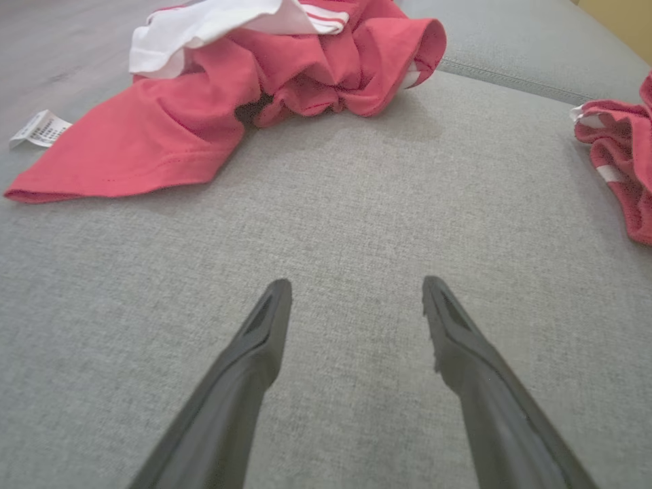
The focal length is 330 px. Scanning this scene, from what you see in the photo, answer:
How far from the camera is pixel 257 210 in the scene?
18.3 cm

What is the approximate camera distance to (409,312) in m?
0.149

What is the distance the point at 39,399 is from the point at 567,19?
3.309 feet

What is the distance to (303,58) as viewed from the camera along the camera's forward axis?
0.205 metres

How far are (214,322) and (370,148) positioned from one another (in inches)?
5.84

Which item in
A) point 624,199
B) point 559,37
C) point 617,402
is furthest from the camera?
point 559,37

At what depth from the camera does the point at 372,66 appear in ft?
0.778

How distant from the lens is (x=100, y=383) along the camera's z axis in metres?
0.130

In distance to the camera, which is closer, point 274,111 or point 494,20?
point 274,111

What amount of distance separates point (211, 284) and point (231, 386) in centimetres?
9.2

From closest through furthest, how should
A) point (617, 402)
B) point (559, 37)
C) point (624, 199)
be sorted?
point (617, 402)
point (624, 199)
point (559, 37)

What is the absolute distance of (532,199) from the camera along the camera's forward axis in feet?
0.662

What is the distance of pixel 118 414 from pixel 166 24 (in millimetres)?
245

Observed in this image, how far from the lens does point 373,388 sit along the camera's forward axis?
0.130 m

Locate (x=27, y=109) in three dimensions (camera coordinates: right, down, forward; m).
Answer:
(-0.765, -0.348, 0.895)

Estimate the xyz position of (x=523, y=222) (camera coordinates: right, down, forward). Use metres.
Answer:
(0.117, -0.013, 0.188)

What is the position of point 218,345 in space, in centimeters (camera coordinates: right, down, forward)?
(-4.4, 4.2, 13.8)

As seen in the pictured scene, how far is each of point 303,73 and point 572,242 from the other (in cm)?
19.7

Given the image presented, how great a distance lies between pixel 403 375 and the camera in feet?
0.436

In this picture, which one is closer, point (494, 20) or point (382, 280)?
point (382, 280)

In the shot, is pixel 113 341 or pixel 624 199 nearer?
pixel 113 341

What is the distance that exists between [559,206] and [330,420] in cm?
19.1

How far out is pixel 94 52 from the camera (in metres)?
1.138
